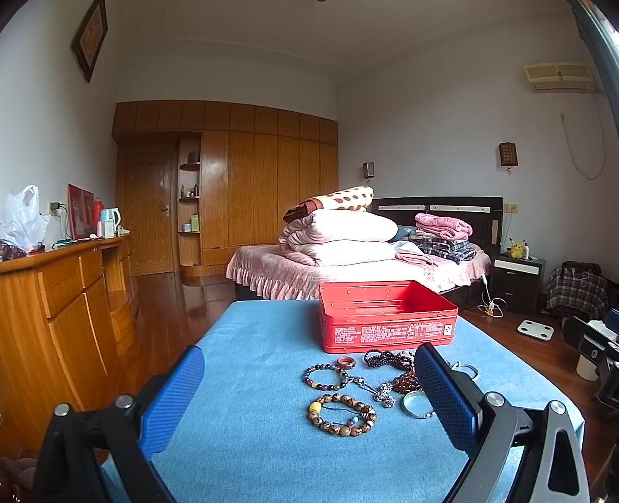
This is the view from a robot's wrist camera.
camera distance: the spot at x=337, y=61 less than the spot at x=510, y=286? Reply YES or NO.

NO

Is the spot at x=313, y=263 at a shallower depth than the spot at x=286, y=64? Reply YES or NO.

YES

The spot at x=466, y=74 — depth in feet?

7.0 feet

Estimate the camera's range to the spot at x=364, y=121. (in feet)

12.1 feet

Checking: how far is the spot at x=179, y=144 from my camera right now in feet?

10.8 feet

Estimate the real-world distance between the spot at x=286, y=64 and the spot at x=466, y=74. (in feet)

9.1 feet

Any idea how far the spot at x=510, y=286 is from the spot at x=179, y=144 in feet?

14.4 feet

